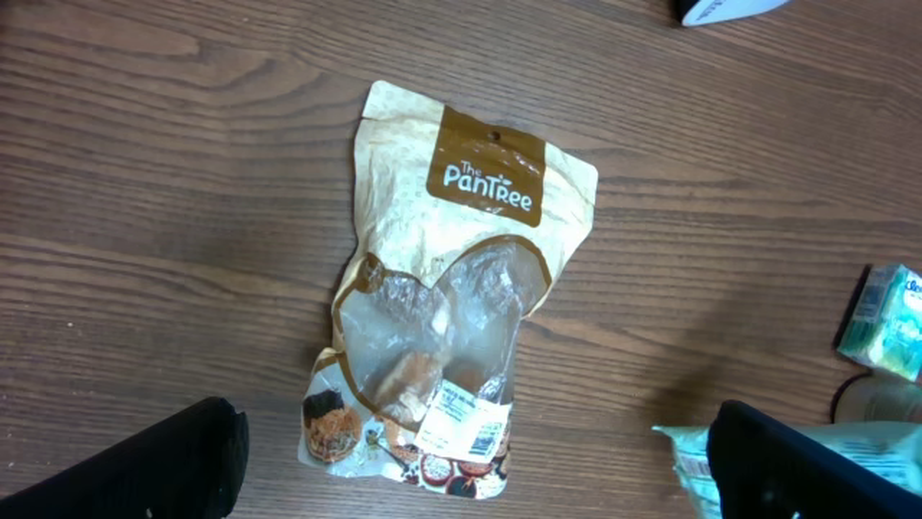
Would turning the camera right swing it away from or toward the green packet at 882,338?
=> Toward.
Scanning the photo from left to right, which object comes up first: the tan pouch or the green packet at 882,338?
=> The tan pouch.
